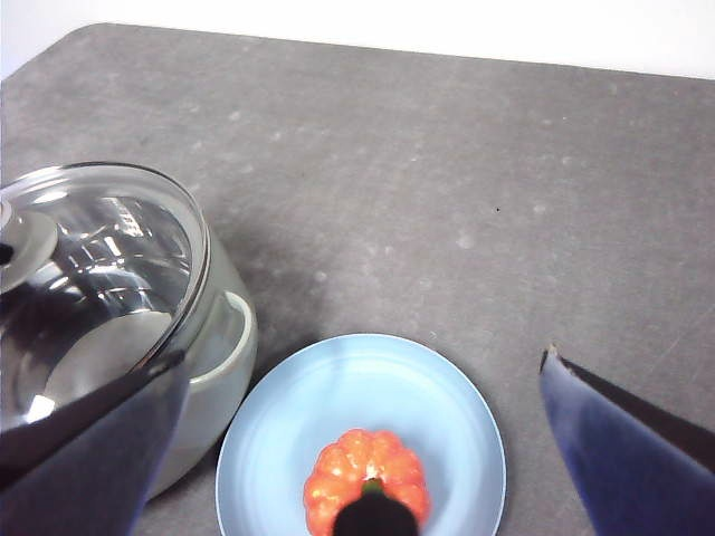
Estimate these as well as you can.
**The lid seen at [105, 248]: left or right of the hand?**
Left

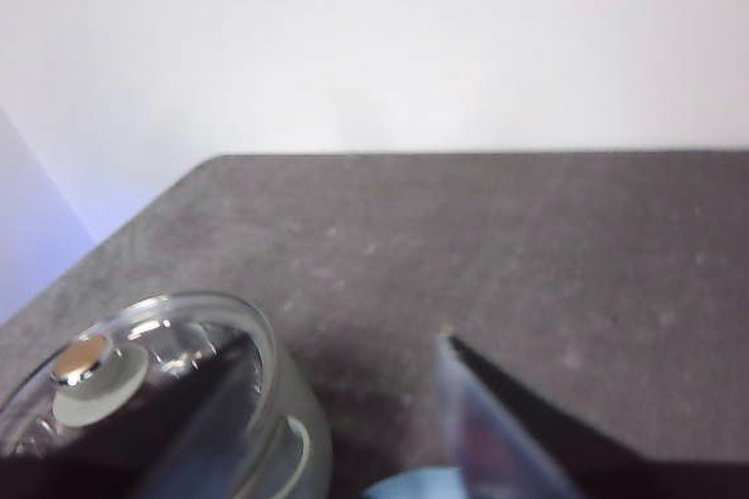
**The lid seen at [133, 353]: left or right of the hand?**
Left

